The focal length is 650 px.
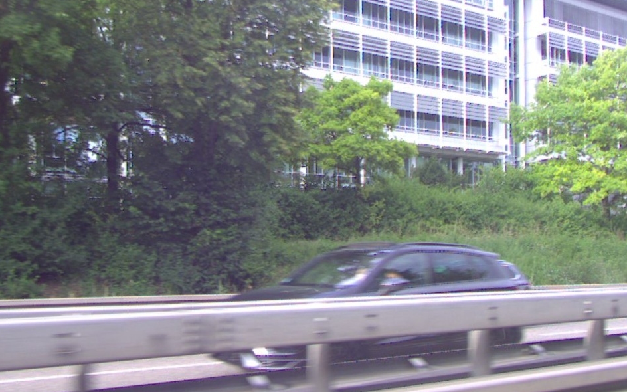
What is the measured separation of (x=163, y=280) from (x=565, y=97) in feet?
122

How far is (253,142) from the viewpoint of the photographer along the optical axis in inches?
770

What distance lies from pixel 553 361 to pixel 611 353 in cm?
62

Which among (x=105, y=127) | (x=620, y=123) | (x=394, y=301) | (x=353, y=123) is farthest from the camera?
(x=620, y=123)

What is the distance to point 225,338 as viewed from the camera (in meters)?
2.92

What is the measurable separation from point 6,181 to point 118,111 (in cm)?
309

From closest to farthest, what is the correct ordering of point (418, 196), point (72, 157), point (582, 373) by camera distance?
point (582, 373)
point (72, 157)
point (418, 196)

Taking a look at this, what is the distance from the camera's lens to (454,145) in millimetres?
53713

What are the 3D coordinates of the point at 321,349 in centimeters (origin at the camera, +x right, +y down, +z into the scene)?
(4, 78, 348)

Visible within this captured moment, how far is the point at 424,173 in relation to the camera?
41222 mm

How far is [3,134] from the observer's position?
14528 millimetres

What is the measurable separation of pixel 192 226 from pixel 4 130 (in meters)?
6.56

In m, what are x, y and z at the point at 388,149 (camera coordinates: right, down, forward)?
(3.22, -1.96, 30.62)

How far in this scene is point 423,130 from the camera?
51.4m

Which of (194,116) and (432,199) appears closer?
(194,116)

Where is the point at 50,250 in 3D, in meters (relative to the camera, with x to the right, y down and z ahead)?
(-6.57, 1.28, 15.55)

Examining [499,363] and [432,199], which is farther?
[432,199]

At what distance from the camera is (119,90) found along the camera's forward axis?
1553 centimetres

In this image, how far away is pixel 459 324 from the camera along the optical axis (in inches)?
156

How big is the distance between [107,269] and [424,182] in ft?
75.1

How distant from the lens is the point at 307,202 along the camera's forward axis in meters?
31.3

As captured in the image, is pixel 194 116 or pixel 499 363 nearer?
pixel 499 363

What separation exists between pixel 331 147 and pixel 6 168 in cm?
1845
